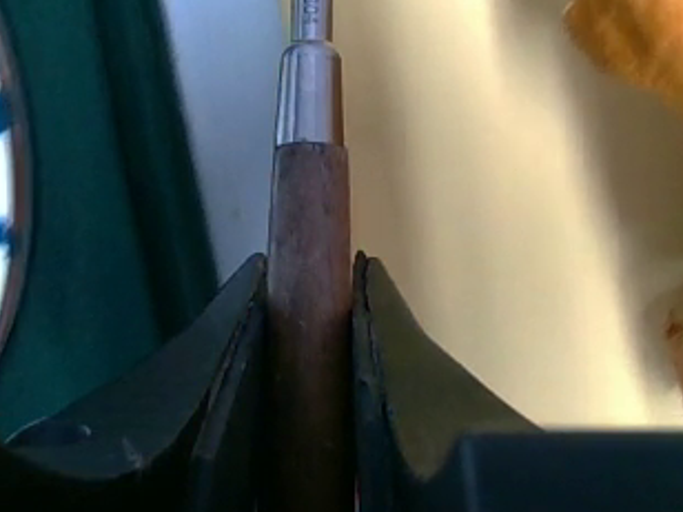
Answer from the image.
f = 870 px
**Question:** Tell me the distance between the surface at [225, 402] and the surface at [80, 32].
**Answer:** 10.7 cm

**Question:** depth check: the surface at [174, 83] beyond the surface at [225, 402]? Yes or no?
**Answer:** yes

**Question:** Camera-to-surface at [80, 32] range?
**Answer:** 16.8 cm

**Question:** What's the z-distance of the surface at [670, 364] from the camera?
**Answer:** 20.1 cm

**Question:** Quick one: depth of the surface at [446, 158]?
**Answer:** 18.8 cm

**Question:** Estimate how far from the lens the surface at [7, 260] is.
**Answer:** 18.5 cm

